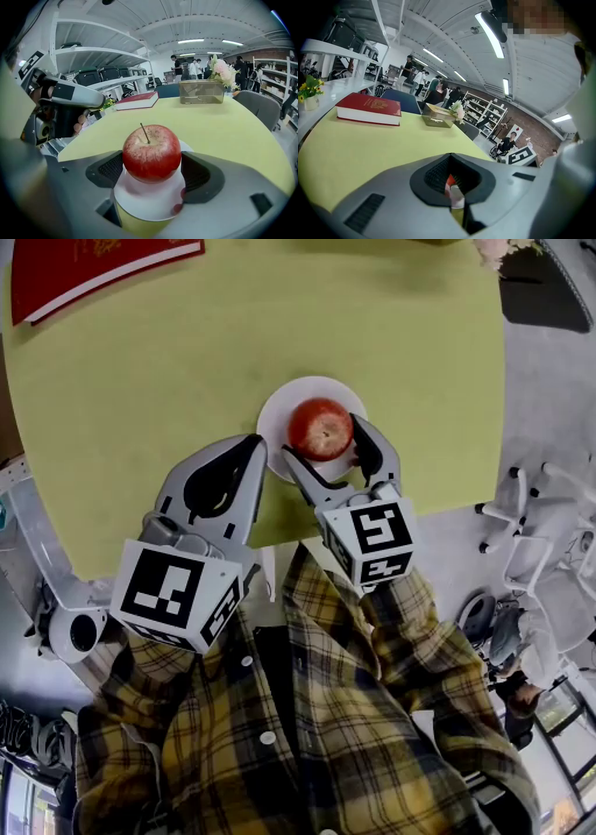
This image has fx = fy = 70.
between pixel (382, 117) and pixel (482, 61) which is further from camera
pixel (482, 61)

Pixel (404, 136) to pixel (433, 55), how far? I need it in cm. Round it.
404

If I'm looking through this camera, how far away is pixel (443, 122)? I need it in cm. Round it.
45

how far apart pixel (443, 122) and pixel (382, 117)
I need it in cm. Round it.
33

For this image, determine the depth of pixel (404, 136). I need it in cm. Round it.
24

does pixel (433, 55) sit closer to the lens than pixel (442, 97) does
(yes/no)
No.

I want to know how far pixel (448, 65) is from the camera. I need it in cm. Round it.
393

